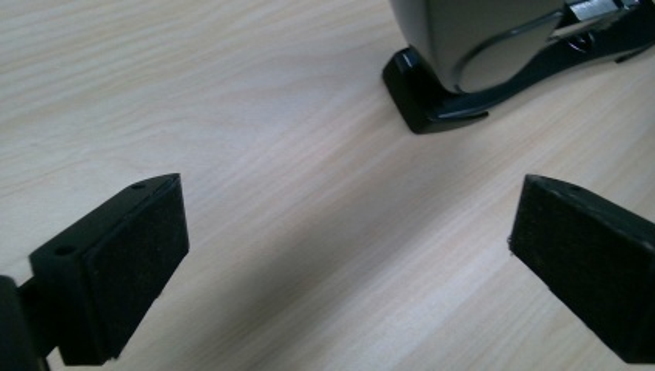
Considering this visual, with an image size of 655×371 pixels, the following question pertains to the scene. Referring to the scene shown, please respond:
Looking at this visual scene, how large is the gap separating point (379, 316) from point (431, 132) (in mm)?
101

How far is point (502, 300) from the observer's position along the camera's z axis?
0.167 meters

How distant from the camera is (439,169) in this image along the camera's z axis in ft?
0.598

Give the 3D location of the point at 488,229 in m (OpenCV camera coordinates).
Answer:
(0.086, 0.023, 0.178)

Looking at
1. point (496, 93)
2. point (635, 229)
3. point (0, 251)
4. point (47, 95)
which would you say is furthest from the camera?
point (496, 93)

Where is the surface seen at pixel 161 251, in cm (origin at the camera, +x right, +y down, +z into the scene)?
(-3.9, 1.6, 7.9)

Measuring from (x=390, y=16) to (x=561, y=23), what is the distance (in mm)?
94

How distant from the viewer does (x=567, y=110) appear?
0.216 m

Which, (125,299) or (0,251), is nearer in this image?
(125,299)

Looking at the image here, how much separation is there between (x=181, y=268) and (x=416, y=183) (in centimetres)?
12.0

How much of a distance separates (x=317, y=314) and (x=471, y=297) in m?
0.078

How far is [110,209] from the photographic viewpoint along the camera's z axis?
7.1cm

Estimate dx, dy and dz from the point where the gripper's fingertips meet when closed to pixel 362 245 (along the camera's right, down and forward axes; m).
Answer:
(0.007, 0.026, 0.049)

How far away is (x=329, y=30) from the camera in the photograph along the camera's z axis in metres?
0.195

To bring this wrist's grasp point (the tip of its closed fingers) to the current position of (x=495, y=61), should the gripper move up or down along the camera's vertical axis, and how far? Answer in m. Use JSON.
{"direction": "up", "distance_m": 0.048}

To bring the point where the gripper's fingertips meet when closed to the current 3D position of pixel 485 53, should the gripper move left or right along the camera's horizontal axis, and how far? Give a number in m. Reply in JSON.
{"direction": "right", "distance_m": 0.044}

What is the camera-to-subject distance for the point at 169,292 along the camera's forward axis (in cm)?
13.8

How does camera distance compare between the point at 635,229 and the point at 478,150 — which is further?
the point at 478,150

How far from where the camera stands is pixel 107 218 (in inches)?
2.63

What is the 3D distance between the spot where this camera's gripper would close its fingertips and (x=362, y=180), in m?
0.060

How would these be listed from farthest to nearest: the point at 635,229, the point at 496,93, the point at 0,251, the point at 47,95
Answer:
1. the point at 496,93
2. the point at 47,95
3. the point at 0,251
4. the point at 635,229

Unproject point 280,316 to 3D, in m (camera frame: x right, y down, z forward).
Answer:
(-0.020, 0.056, 0.144)

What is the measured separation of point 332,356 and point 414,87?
13.7cm

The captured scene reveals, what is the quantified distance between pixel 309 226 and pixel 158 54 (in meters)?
0.116

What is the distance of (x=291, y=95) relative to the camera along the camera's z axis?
17.7 centimetres

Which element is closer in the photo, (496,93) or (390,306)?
(390,306)

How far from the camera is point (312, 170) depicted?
167 mm
